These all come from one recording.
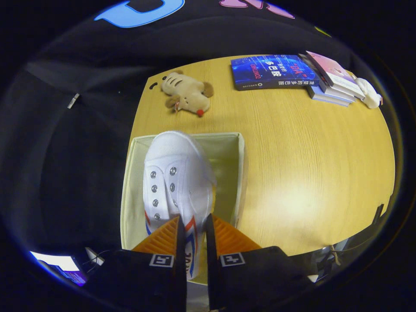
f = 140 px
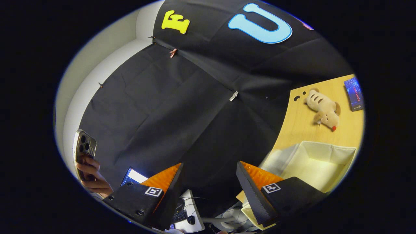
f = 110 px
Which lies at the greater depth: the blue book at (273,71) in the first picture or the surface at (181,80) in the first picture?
Farther: the surface at (181,80) in the first picture
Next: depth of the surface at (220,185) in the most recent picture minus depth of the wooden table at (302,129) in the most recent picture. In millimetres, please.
383 millimeters farther.
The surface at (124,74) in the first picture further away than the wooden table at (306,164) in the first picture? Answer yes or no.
Yes
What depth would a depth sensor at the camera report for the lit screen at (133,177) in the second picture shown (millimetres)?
The camera is 467 millimeters from the lit screen at (133,177) in the second picture shown.
